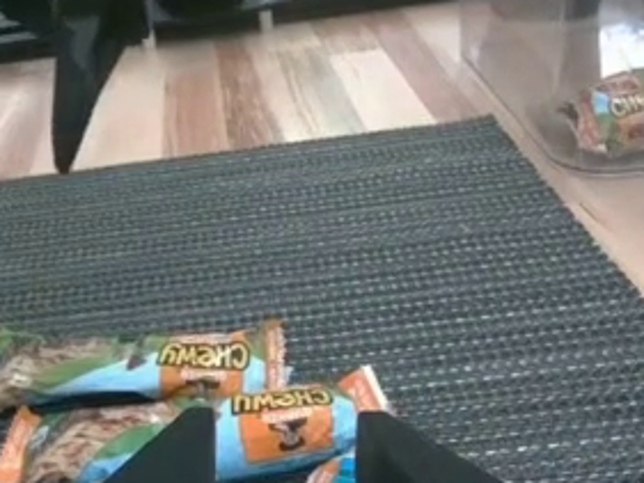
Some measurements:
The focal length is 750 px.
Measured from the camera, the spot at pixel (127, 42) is 0.303 metres away.
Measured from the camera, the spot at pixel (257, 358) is 0.278 metres away.
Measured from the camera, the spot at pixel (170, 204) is 0.425 metres away.
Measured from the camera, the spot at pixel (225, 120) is 0.526 metres away.
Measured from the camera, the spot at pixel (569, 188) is 0.414 metres away.
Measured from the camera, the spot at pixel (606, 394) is 0.281 metres away.
